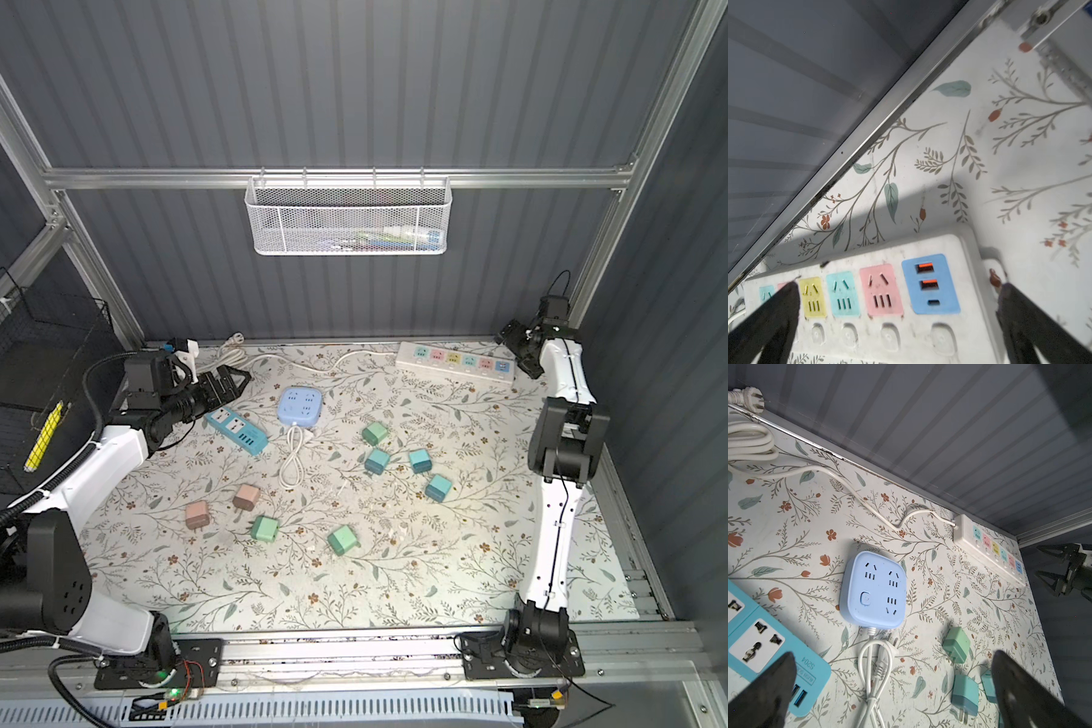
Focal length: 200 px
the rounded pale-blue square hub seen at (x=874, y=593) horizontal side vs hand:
left
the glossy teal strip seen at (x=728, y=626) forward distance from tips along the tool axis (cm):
8
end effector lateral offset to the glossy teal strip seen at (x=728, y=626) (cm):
left: 15
